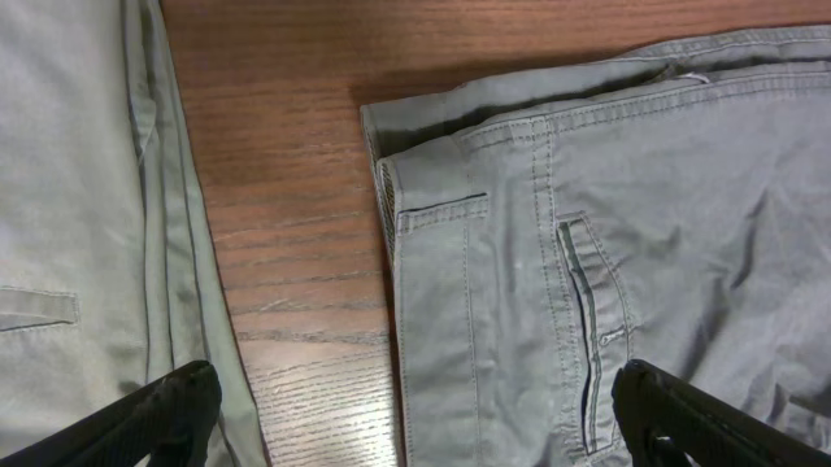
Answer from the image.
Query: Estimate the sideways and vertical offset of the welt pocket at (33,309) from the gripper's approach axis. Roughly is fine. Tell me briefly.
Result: You'd move 155mm to the left and 29mm down.
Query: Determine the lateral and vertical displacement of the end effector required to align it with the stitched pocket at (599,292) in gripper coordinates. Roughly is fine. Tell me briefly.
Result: Shift 96mm to the right and 54mm down.
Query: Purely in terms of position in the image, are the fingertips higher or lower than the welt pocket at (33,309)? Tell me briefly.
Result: In the image, the fingertips appear lower than the welt pocket at (33,309).
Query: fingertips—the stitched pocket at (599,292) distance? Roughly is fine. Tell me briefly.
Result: 161mm.
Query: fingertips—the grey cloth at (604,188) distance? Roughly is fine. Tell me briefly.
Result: 174mm.
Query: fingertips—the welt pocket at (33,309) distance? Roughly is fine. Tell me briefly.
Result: 172mm.
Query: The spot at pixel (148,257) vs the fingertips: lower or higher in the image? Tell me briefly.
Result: In the image, the spot at pixel (148,257) appears higher than the fingertips.
